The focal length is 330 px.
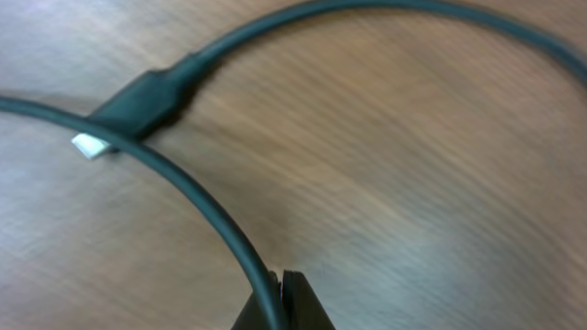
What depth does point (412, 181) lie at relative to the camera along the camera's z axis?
0.348ft

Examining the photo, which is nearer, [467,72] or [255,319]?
[255,319]

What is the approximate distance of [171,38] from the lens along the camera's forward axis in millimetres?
93

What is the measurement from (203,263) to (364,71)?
0.252 ft

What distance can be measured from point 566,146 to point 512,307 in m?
0.06

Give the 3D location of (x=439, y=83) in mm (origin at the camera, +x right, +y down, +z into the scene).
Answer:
(44, -25, 102)

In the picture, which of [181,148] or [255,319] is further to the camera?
[181,148]

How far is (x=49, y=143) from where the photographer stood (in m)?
0.09

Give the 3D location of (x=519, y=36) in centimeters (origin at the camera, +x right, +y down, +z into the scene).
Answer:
(6.8, -3.9, 10.2)

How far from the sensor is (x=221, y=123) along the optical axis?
98mm

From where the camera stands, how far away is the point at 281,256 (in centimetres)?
10.6

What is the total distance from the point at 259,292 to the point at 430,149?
0.221ft

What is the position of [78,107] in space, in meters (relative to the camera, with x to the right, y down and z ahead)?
(-0.062, -0.017, 0.094)

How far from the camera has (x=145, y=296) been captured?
10.4cm

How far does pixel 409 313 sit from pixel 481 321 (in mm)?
26

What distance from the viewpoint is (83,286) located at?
10.2cm

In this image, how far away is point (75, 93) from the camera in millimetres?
93

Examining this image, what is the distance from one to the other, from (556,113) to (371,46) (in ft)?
0.21

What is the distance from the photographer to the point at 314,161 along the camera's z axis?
0.10 meters

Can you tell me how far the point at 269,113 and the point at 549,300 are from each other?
116mm
